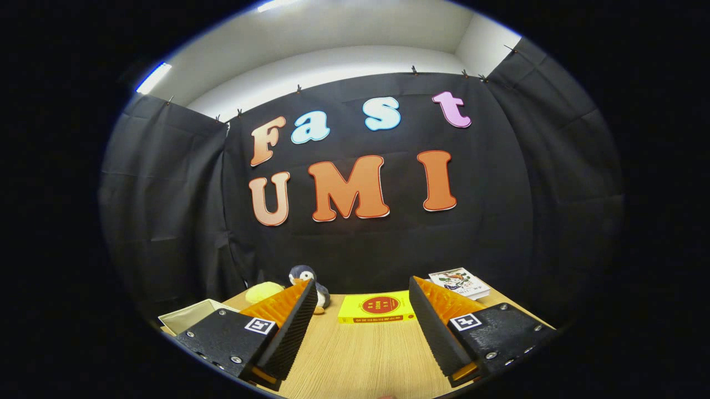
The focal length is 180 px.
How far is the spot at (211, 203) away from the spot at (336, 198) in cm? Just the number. 89.6
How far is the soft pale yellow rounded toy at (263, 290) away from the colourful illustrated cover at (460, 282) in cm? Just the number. 70.0
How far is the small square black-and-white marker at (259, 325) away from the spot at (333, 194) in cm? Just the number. 77.5
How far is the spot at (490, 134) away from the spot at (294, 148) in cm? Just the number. 102.0
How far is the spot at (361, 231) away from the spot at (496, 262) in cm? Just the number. 71.6
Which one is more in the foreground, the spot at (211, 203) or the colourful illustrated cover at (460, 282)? colourful illustrated cover at (460, 282)
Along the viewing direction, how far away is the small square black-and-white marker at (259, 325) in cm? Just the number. 6.3
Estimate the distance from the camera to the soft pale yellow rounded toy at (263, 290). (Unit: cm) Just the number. 54.0
